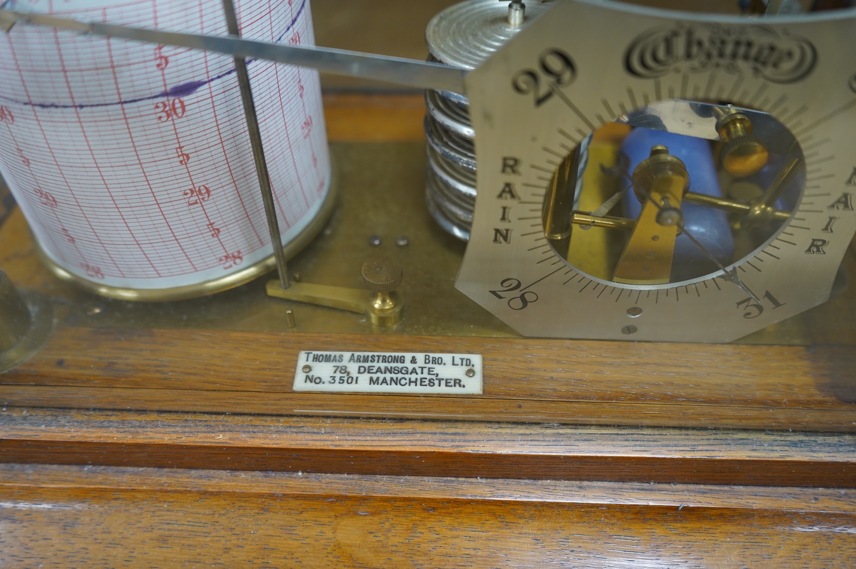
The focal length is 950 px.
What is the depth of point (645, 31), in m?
0.230
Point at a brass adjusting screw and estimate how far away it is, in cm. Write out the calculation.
Location: (383, 290)
Edges: (380, 256), (387, 325)
Size in pixels = sqrt((387 - 380)^2 + (325 - 256)^2) = 69 px
Real size: about 2.1 cm
Depth = focal length * real size / size in pixels = 950 * 2.1 / 69 = 28.9 cm
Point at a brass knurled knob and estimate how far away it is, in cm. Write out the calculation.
Location: (740, 146)
Edges: (729, 115), (750, 174)
Size in pixels = sqrt((750 - 729)^2 + (174 - 115)^2) = 63 px
Real size: about 1.8 cm
Depth = focal length * real size / size in pixels = 950 * 1.8 / 63 = 27.1 cm
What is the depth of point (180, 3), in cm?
24.9
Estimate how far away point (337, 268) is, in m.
0.324
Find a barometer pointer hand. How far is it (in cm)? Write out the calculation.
Location: (702, 248)
Edges: (628, 176), (758, 301)
Size in pixels = sqrt((758 - 628)^2 + (301 - 176)^2) = 180 px
Real size: about 5.3 cm
Depth = focal length * real size / size in pixels = 950 * 5.3 / 180 = 28.0 cm
